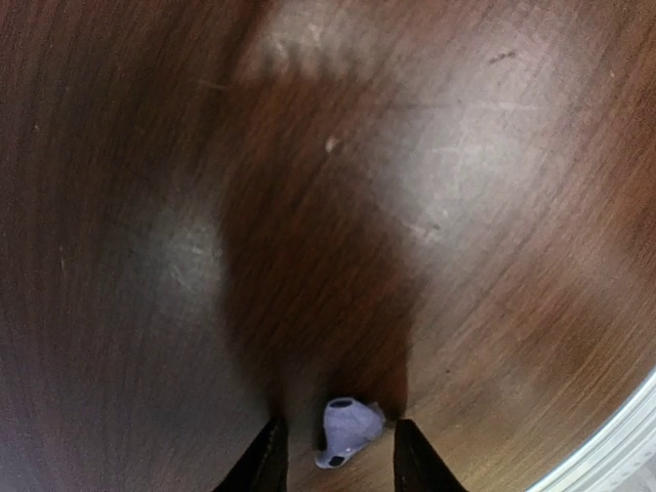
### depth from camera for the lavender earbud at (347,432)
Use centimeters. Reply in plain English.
The camera is 8.6 cm from the lavender earbud at (347,432).

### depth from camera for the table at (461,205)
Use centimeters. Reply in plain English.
The camera is 6.9 cm from the table at (461,205).

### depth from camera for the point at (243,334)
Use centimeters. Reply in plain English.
The camera is 7.9 cm from the point at (243,334).

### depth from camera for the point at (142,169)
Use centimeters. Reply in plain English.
The camera is 6.1 cm from the point at (142,169).

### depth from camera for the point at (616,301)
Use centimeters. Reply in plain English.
The camera is 8.4 cm from the point at (616,301).

